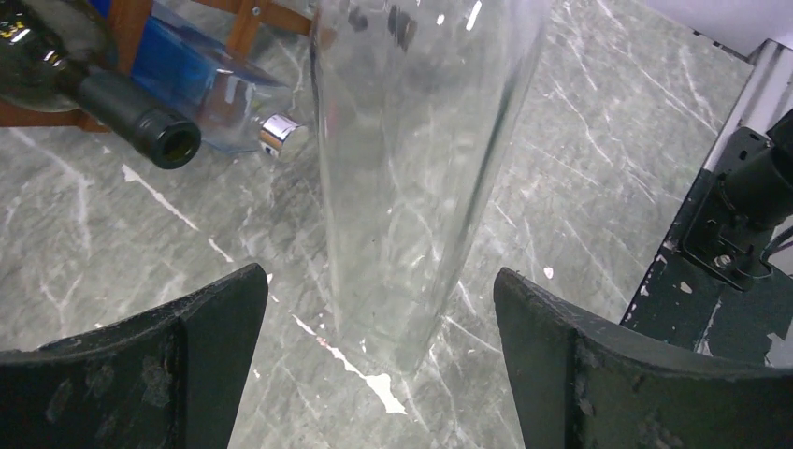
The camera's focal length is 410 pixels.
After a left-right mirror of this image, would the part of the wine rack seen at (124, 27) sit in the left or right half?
Right.
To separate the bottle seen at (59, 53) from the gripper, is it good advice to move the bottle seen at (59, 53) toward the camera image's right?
No.
